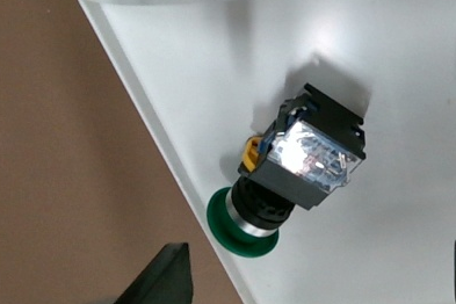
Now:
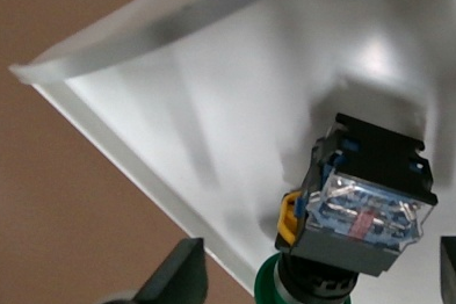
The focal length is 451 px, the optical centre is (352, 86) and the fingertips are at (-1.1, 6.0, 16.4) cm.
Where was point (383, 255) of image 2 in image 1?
[317, 193]
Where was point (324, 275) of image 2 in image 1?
[268, 201]
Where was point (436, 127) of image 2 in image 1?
[375, 109]
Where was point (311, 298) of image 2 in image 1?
[253, 218]
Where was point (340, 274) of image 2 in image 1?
[281, 203]
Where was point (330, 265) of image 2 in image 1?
[275, 193]
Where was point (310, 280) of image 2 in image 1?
[256, 202]
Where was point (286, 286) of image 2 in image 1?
[235, 204]
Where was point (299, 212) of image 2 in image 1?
[262, 149]
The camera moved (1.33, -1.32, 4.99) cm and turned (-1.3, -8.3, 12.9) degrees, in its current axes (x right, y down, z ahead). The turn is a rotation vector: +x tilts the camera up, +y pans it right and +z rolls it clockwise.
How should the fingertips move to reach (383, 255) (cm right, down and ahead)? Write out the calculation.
Same point in image 1: (317, 193)
Lens distortion: small
Corrected for the turn = (317, 193) rotated by (1.3, 8.3, -12.9) degrees = (406, 180)
Parallax in y = 180 - 255 = -75 px
Pixels from centre = 180 - 86 = 94 px
Depth = (focal length · move down - pixels from centre · move ahead) / parallax = (451 · (-1.32) - 94 · 4.99) / (-75) = (-595.32 - 469.06) / (-75) = -1064.38 / (-75) = 14.2 cm
Right of the camera = (x - centre x) · depth / focal length = (383 - 352) · 14.2 / 451 = 1.0 cm
Down from the camera = (y - centre y) · depth / focal length = (255 - 86) · 14.2 / 451 = 5.3 cm
Offset = (right, down, depth) - fingertips = (1.0, 5.3, 14.2) - (-1.1, 6.0, 16.4) = (2.1, -0.7, -2.2) cm
Between the fingers? maybe
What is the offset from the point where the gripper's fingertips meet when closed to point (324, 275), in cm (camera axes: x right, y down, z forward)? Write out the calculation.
Same point in image 1: (268, 201)
Lens distortion: small
Corrected for the turn = (268, 201) rotated by (1.3, 8.3, -12.9) degrees = (360, 197)
Parallax in y = 197 - 275 = -78 px
Pixels from centre = 197 - 86 = 111 px
Depth = (focal length · move down - pixels from centre · move ahead) / parallax = (451 · (-1.32) - 111 · 4.99) / (-78) = (-595.32 - 553.89) / (-78) = -1149.21 / (-78) = 14.7 cm
Right of the camera = (x - centre x) · depth / focal length = (324 - 352) · 14.7 / 451 = -0.9 cm
Down from the camera = (y - centre y) · depth / focal length = (275 - 86) · 14.7 / 451 = 6.2 cm
Offset = (right, down, depth) - fingertips = (-0.9, 6.2, 14.7) - (-1.1, 6.0, 16.4) = (0.2, 0.2, -1.7) cm
Between the fingers? yes
